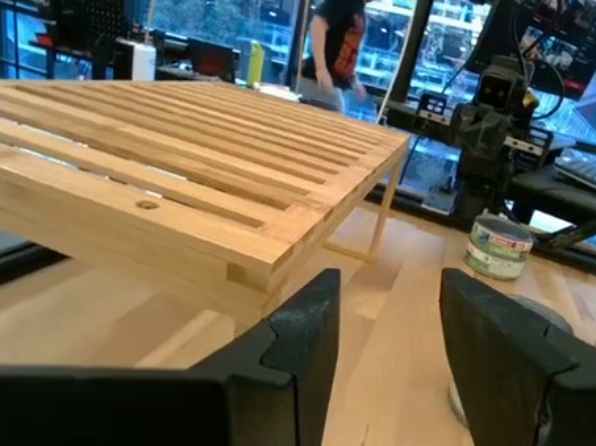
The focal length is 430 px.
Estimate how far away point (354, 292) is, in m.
0.462
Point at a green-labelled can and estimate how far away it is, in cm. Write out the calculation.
Pixel: (500, 241)
Endpoints: (470, 238), (525, 258)
Apparent span = sqrt((525 - 470)**2 + (258 - 238)**2) = 59 px
Physical span ~ 7.9 cm
Depth = focal length * physical span / apparent span = 430 * 7.9 / 59 = 57.6 cm
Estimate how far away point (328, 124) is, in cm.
42.1
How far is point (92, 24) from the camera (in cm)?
209.8
